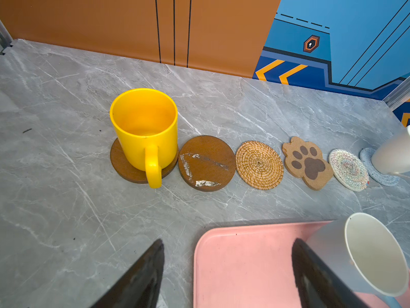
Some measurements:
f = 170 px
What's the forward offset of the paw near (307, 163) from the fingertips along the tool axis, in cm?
27.4 cm
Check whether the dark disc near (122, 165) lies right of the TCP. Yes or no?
no
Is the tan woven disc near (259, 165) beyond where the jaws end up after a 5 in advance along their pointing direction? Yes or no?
yes
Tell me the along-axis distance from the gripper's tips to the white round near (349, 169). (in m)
0.284 m
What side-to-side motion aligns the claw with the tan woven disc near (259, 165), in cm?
right 6.7 cm
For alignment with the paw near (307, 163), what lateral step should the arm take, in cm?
right 18.2 cm
